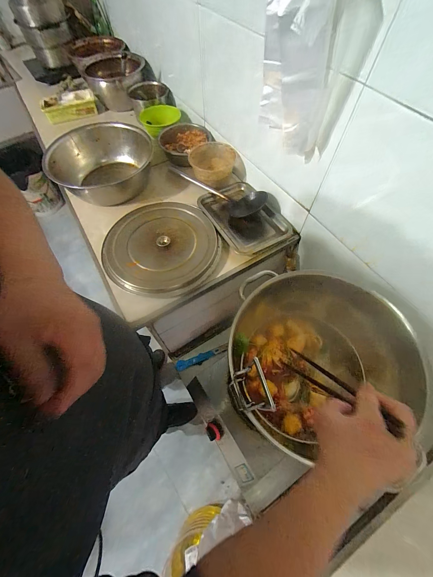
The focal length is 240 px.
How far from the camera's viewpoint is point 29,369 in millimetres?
183

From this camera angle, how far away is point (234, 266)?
714mm

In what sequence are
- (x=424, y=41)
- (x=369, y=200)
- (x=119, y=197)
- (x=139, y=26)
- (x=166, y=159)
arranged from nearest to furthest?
(x=424, y=41) → (x=369, y=200) → (x=119, y=197) → (x=166, y=159) → (x=139, y=26)

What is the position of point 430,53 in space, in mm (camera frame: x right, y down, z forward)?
(312, -343, 344)

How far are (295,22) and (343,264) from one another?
1.659 ft

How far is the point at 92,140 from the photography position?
91.1cm

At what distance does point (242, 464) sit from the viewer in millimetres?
730

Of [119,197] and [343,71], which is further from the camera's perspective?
[119,197]

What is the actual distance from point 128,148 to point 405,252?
3.209ft

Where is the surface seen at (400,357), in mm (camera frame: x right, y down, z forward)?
(376, 141, 482)

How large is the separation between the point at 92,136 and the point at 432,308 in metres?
1.196

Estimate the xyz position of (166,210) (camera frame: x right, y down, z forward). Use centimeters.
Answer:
(-16.7, -25.9, 78.6)

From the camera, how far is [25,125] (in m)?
1.559

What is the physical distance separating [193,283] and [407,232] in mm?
509

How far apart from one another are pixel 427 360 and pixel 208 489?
105.4 centimetres

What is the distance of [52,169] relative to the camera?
0.841m

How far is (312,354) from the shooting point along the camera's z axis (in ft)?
1.709

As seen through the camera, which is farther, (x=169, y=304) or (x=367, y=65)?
(x=169, y=304)

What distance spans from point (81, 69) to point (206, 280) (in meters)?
1.215

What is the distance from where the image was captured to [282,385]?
0.498m

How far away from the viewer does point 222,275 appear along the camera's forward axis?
702 mm

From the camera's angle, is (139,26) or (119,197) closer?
(119,197)

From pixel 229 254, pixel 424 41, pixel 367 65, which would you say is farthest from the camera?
pixel 229 254
